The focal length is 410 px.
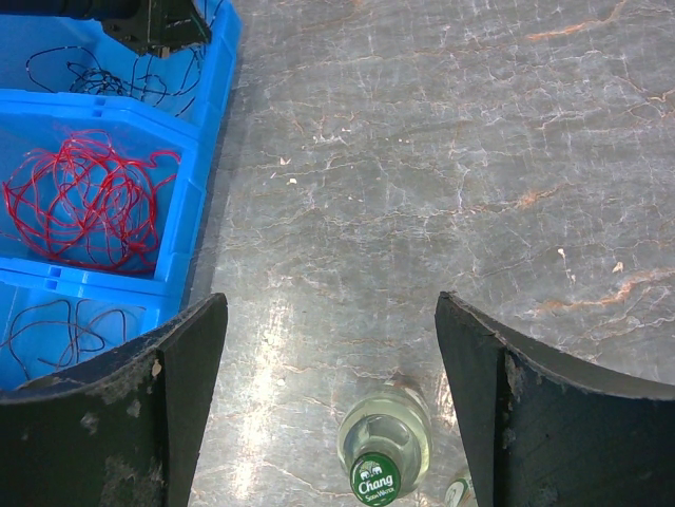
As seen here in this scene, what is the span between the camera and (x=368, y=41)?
17.40 inches

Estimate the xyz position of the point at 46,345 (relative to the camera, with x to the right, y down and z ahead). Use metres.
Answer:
(-0.319, 0.101, 0.451)

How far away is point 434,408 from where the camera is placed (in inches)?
14.57

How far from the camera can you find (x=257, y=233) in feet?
1.411

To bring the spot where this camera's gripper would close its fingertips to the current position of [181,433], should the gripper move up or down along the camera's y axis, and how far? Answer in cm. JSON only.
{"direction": "down", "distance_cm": 2.9}

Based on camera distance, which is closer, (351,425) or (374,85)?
(351,425)

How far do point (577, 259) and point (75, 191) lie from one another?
53.9cm

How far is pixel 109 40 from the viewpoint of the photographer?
507 millimetres

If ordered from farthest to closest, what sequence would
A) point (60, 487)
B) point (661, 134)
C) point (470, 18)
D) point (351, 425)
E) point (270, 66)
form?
point (270, 66), point (470, 18), point (661, 134), point (351, 425), point (60, 487)

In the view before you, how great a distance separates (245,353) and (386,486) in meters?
0.233

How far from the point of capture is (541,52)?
404 mm

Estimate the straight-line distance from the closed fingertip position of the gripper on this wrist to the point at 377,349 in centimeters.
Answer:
25.2

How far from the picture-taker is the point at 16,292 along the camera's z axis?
0.461 m

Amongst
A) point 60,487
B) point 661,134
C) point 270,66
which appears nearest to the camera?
point 60,487

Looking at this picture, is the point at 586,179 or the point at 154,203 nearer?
the point at 586,179

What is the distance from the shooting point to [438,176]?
1.323 feet

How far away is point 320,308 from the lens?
0.404m

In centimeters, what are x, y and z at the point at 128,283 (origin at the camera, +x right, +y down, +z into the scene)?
(-17.9, 2.6, 35.5)

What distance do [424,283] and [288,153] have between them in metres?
0.196

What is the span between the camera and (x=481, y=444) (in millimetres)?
106

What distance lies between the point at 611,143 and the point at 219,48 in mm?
389

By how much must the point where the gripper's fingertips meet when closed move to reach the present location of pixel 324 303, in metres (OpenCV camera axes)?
(-0.009, 0.030, 0.255)

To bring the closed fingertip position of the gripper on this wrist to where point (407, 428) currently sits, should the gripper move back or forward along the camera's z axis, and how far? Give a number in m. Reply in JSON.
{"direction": "forward", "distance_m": 0.096}

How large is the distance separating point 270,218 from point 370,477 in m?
0.280

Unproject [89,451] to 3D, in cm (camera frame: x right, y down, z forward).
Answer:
(-4.1, 3.3, 6.7)

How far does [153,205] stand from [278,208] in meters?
0.143

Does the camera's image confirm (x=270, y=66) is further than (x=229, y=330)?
Yes
